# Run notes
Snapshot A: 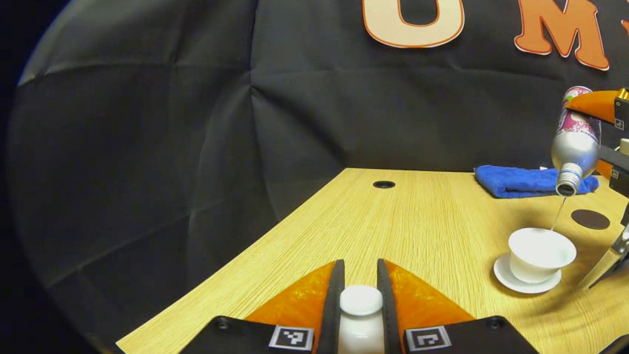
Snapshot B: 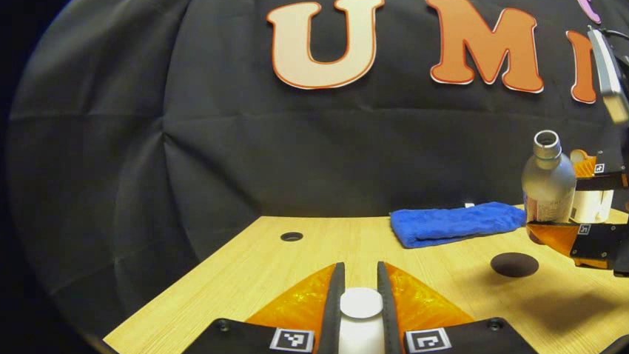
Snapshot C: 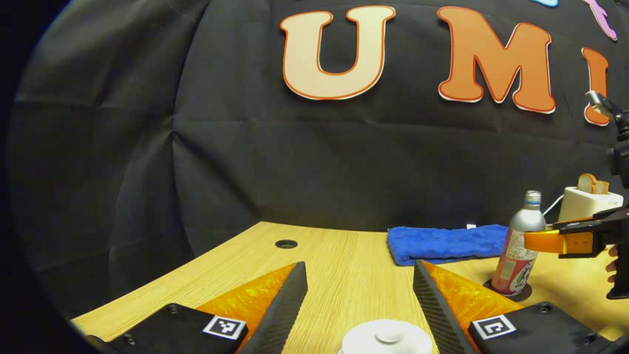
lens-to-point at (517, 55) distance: 14.4 in
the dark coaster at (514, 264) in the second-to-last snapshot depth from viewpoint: 10.9 in
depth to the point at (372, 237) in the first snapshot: 13.5 in
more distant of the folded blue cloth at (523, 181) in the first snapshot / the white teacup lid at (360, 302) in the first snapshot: the folded blue cloth
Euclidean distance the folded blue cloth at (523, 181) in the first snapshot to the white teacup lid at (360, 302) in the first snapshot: 20.4 in
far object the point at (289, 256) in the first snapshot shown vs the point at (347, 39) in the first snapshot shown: the point at (347, 39) in the first snapshot shown
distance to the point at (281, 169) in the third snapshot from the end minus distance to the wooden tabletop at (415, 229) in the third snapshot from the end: 15.3 in
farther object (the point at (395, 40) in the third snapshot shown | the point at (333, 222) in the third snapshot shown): the point at (333, 222) in the third snapshot shown
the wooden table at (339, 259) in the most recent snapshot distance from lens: 19.0 in
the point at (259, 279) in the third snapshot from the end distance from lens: 9.7 in
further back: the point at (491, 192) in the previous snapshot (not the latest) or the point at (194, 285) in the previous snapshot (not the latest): the point at (491, 192) in the previous snapshot (not the latest)
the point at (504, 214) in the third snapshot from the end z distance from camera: 13.1 in
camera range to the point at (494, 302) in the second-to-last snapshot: 8.3 in
